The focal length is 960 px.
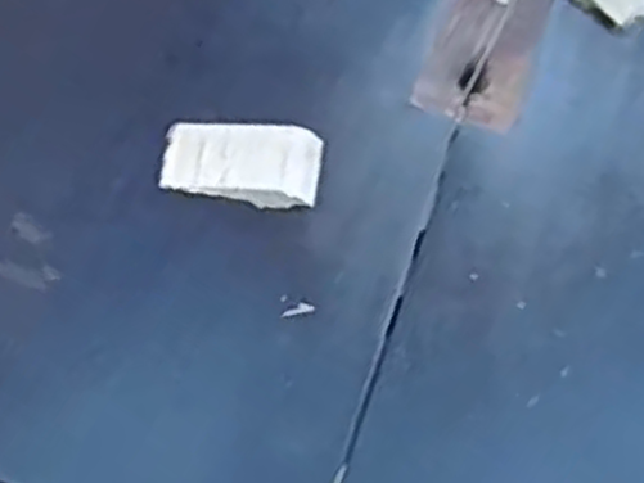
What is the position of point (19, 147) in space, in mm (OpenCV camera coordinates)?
(-170, -53, 525)

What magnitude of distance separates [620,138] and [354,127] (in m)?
0.145

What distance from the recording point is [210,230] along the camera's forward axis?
1.706ft

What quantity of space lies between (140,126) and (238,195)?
7.2 centimetres

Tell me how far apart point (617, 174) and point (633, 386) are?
12.0 cm

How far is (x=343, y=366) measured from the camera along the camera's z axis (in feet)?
1.638

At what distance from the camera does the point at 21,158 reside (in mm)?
522

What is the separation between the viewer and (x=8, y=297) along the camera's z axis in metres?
0.488

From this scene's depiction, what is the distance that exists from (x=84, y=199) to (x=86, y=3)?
0.416 feet

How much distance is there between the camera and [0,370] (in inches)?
18.60

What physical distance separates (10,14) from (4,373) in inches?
8.64

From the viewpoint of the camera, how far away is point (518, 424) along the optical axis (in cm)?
49.8

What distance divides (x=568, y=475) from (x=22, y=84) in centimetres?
35.8

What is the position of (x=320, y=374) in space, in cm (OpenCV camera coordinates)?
(-0.3, 6.9, 49.7)

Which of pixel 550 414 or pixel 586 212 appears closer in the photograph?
pixel 550 414

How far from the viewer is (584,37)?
1.966 feet

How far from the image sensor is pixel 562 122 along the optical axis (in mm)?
572

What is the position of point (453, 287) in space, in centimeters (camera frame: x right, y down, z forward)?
(6.5, 2.5, 52.5)

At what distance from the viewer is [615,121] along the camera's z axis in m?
0.578
